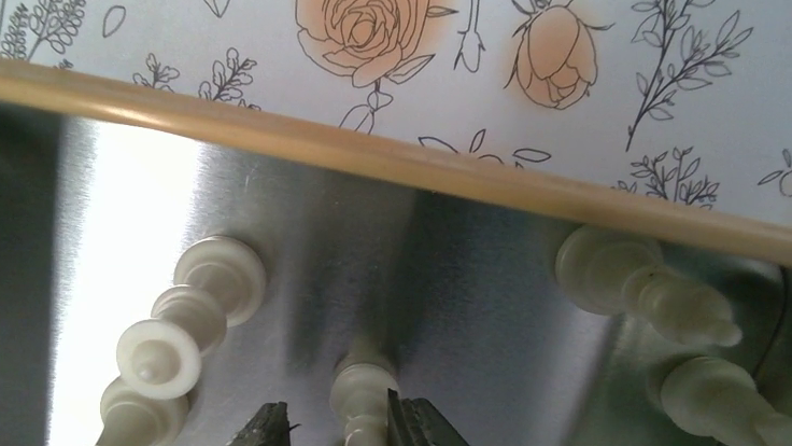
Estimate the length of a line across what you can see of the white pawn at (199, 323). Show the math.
Physical size ≈ 1.2 cm
Endpoints: (161, 295), (221, 340)
Size in pixels = √((221 − 161)² + (340 − 295)²) = 75 px
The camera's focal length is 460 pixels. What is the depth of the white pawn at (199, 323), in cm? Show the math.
Depth = focal length × physical size / size in pixels = 460 × 1.2 / 75 = 7.4 cm
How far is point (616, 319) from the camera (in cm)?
10.0
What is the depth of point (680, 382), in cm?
10.0
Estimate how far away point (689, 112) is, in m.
0.09
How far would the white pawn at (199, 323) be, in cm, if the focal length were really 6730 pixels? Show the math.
Depth = focal length × physical size / size in pixels = 6730 × 1.2 / 75 = 107.7 cm
